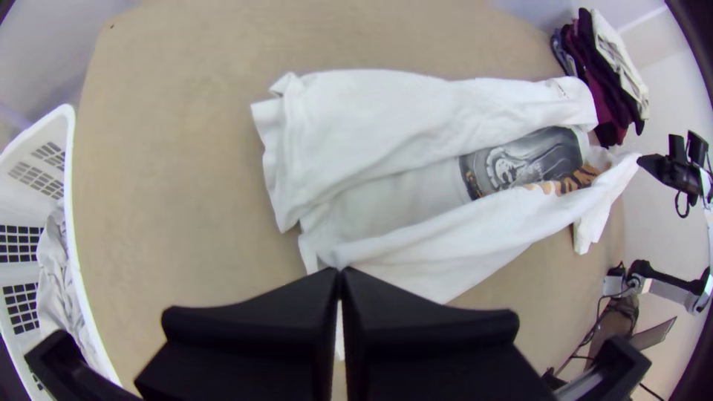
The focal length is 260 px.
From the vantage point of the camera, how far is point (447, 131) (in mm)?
218

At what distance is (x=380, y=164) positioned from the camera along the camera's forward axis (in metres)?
0.204

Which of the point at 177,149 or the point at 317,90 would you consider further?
the point at 177,149

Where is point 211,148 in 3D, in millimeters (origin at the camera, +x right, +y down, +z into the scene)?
(-114, -51, 206)

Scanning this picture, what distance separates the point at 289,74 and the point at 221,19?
0.160 metres

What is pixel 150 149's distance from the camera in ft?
0.630

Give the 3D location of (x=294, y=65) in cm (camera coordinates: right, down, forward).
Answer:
(-4.5, -14.2, 23.0)

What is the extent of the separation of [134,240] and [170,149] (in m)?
0.093

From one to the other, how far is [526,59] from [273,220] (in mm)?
525

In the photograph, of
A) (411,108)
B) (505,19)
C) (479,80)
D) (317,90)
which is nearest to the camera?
(317,90)

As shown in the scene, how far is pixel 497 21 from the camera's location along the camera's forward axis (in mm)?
328

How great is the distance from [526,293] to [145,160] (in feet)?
1.567

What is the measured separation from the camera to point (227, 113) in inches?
8.33

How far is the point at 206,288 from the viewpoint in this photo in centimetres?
19.3

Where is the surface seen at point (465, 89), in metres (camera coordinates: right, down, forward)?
(0.128, -0.117, 0.217)

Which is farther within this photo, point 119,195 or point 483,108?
point 483,108

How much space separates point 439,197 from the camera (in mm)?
248

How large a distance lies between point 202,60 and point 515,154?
1.297 feet

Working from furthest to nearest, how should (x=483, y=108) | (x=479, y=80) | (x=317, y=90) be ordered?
(x=479, y=80), (x=483, y=108), (x=317, y=90)

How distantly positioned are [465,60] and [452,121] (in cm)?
15.7

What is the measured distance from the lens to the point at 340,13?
0.250 metres

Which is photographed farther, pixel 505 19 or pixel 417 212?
pixel 505 19

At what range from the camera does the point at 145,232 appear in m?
0.185
